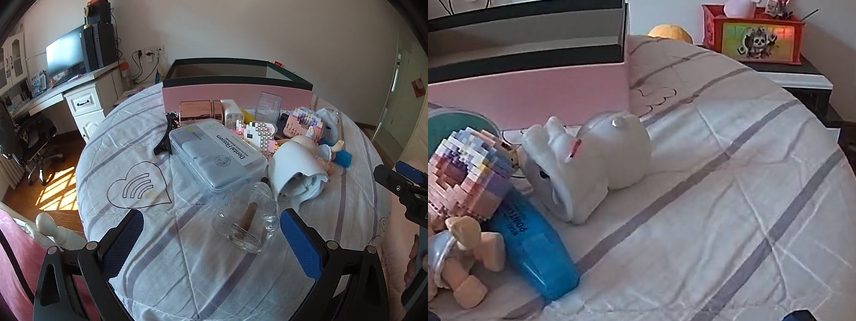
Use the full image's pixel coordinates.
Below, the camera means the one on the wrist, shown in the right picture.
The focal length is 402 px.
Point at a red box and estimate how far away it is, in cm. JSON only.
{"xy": [752, 32], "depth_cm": 117.9}
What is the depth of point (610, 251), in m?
0.190
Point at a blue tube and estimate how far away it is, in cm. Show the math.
Position in the image: (537, 243)
Edges: (511, 264), (554, 229)
Size in pixels = √((554 - 511)² + (264 - 229)²) = 55 px
Real size ≈ 2.6 cm
Depth = focal length × real size / size in pixels = 402 × 2.6 / 55 = 19.0 cm
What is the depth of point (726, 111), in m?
0.290
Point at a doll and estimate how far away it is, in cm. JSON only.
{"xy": [452, 256], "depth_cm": 17.0}
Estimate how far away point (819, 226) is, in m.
0.189
